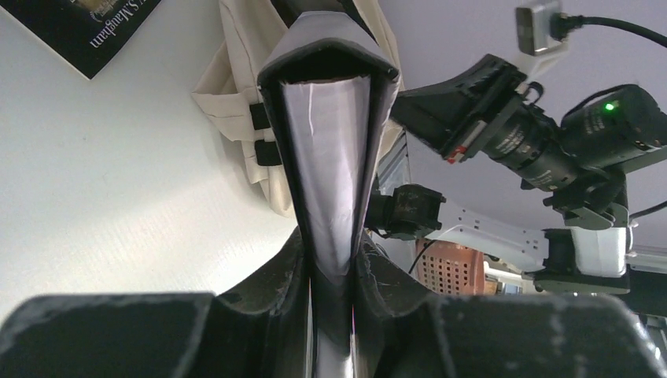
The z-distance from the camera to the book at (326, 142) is 8.0 centimeters.
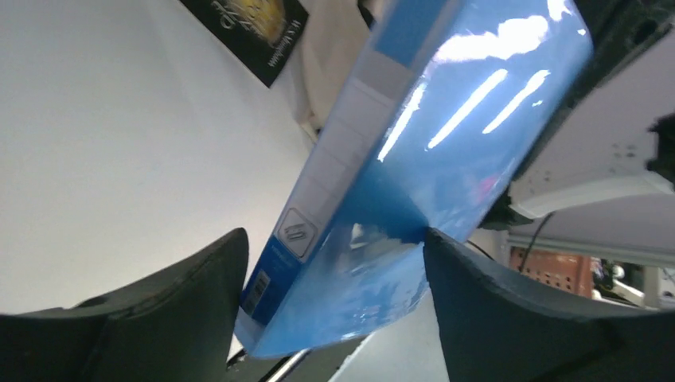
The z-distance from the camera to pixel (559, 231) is 86.6 centimeters.
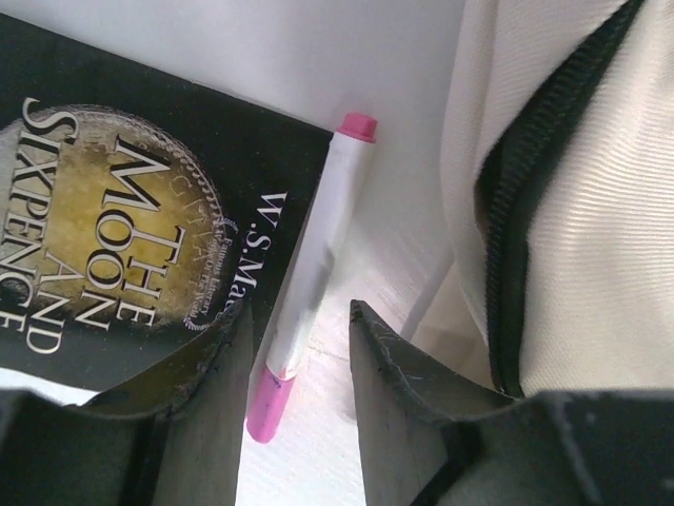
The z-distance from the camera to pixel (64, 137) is 12.4 centimeters.
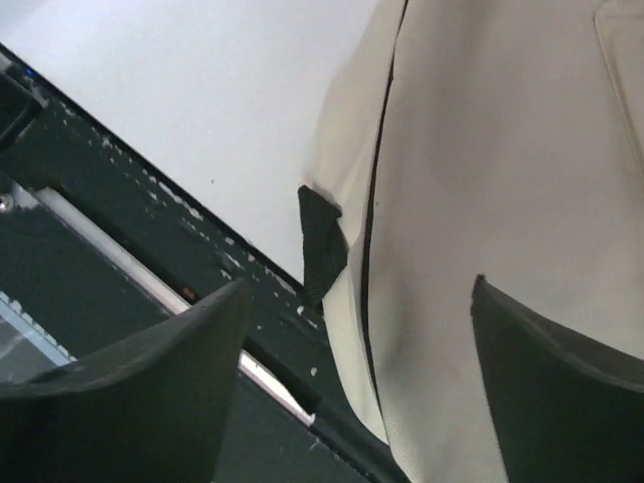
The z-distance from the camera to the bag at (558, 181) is 25.2 centimeters.
